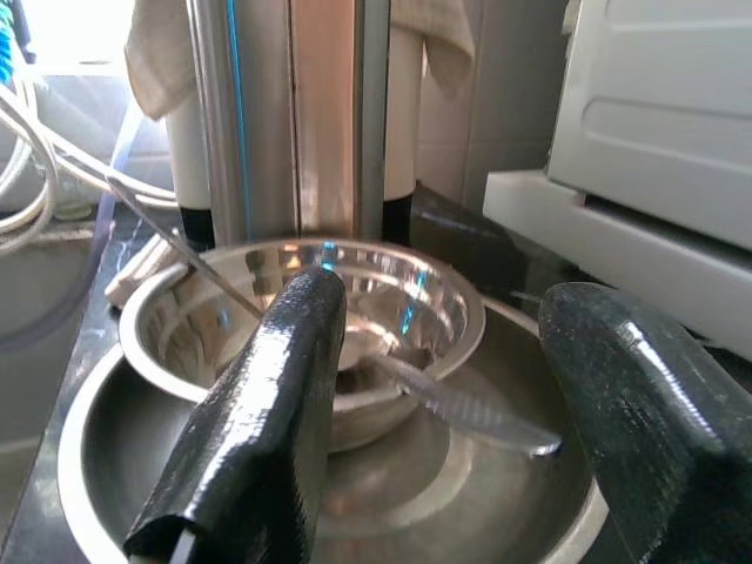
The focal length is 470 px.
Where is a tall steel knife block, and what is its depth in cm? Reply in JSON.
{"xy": [290, 71], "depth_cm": 25.3}
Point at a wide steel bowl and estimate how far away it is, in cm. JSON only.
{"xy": [183, 329], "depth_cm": 20.1}
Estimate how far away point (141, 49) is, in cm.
31.6
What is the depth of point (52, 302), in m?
0.44
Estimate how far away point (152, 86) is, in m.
0.33
